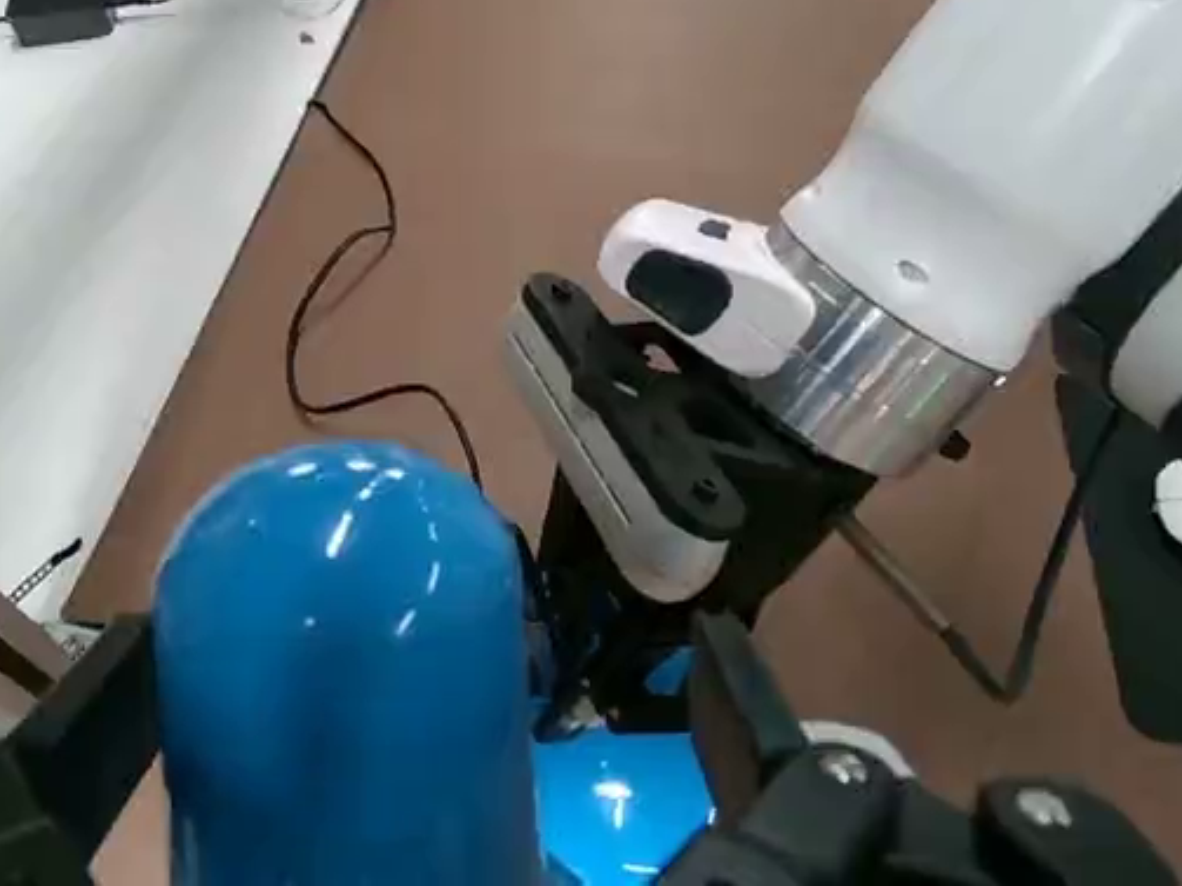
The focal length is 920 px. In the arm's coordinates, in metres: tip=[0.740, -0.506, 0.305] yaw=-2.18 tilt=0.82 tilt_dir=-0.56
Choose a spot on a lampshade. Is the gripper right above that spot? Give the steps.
Lampshade: at (344, 666)
Spot straight below the gripper: (435, 630)
Gap right in the picture: about -0.005 m
Gap up in the picture: about -0.022 m
Picture right, in the arm's axes = (cos(yaw), sin(yaw)) = (cos(-2.18), sin(-2.18)) = (-0.572, -0.820)
Picture up, in the arm's axes = (-sin(yaw), cos(yaw)) = (0.820, -0.572)
Move = gap right * picture right + gap up * picture up = -0.005 * (-0.572, -0.820) + (-0.022) * (0.820, -0.572) = (-0.015, 0.017) m
Target = tip + move = (0.740, -0.506) + (-0.015, 0.017) = (0.725, -0.489) m
Length of the move = sqrt((-0.015)^2 + 0.017^2) = 0.023 m
Lined up (within 0.02 m)? 0.023 >= 0.02, so no
